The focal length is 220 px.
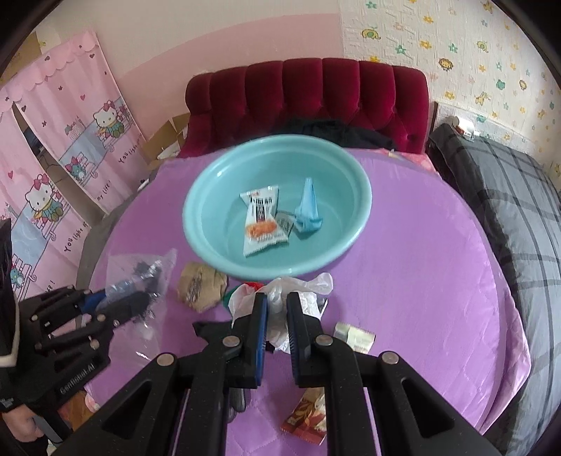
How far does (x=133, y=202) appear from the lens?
1.553 feet

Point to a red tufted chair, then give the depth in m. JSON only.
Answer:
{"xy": [309, 101], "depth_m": 0.840}

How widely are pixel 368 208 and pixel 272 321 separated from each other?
0.628ft

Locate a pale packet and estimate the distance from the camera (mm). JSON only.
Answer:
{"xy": [354, 336], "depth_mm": 241}

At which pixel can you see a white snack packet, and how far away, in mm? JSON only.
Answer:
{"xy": [261, 224], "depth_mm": 337}

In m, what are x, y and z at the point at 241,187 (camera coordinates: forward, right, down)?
(0.394, -0.067, -0.106)

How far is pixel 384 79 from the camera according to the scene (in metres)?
0.68

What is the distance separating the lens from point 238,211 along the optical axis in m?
0.40

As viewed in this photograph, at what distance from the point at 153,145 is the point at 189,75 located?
0.48 meters

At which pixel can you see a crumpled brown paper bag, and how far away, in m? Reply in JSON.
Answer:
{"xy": [200, 287], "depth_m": 0.292}

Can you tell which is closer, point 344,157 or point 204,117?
point 344,157

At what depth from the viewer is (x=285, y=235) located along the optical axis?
321 mm

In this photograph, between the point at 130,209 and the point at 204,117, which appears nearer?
the point at 130,209

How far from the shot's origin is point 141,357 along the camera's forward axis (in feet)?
0.90

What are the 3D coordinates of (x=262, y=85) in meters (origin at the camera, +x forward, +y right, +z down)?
(0.822, -0.067, -0.747)

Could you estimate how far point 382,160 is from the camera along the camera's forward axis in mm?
420

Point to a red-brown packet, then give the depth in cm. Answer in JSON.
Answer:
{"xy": [307, 417], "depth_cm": 19.0}

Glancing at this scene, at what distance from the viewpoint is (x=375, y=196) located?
1.212 feet

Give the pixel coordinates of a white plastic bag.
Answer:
(300,288)

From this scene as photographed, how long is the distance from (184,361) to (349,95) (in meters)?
1.07

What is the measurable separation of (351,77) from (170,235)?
976 millimetres

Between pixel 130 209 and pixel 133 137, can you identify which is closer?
pixel 130 209

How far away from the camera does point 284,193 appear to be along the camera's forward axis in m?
0.40
